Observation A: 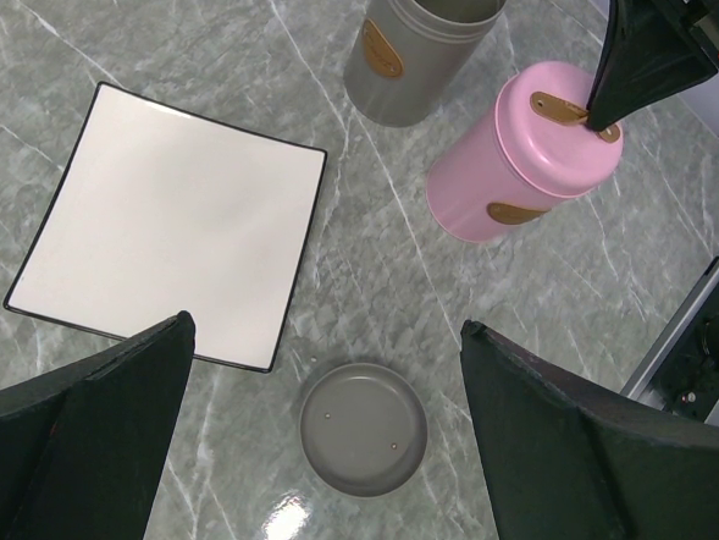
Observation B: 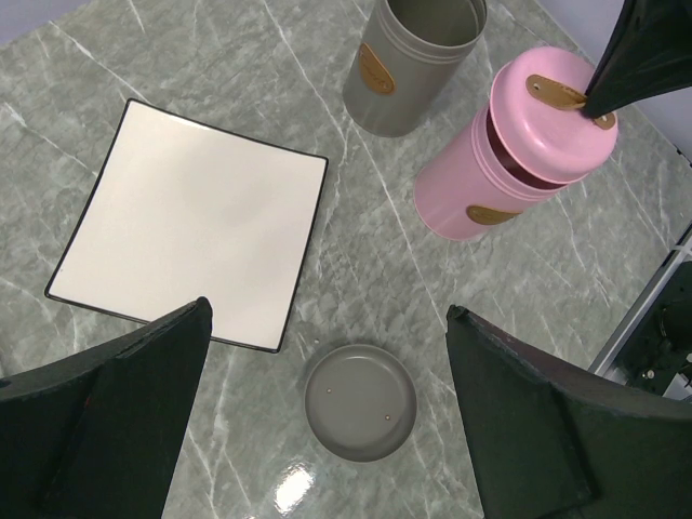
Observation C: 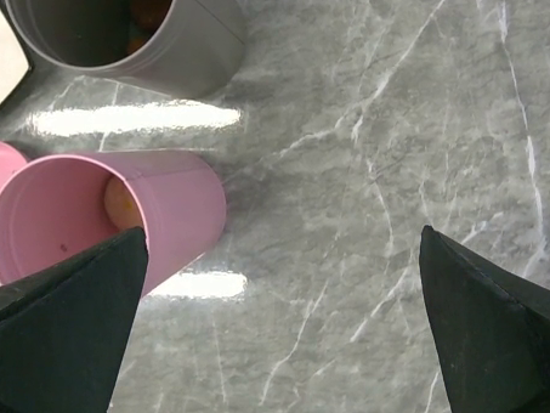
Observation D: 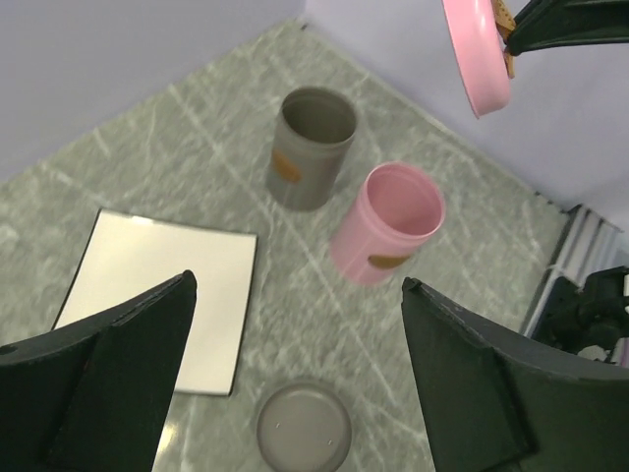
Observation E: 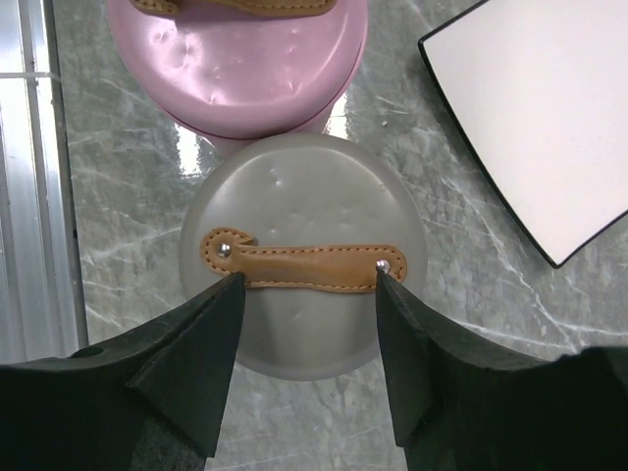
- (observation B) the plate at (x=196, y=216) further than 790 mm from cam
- no
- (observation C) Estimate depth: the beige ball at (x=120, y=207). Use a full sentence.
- The z-distance from the camera to the beige ball at (x=120, y=207) is 421 mm.
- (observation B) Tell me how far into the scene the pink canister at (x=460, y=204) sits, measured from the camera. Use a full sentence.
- Seen from the camera, the pink canister at (x=460, y=204) lies at a depth of 429 mm.
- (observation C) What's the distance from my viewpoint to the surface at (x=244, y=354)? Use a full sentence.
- In camera coordinates, the surface at (x=244, y=354) has a depth of 442 mm.
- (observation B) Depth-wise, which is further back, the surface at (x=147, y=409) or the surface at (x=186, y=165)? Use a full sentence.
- Looking at the surface at (x=147, y=409) and the surface at (x=186, y=165), the one further back is the surface at (x=186, y=165).
